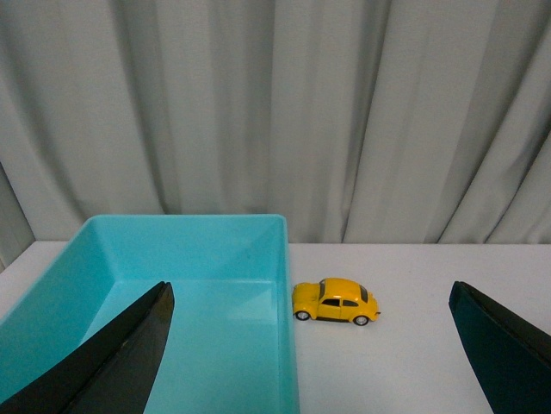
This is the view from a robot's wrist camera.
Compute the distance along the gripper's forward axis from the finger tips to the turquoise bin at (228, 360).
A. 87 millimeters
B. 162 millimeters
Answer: B. 162 millimeters
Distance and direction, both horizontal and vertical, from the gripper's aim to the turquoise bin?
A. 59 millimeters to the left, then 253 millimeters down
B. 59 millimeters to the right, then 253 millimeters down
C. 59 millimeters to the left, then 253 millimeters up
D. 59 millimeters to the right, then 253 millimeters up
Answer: A. 59 millimeters to the left, then 253 millimeters down
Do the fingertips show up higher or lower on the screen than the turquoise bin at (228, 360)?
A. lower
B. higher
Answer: B. higher
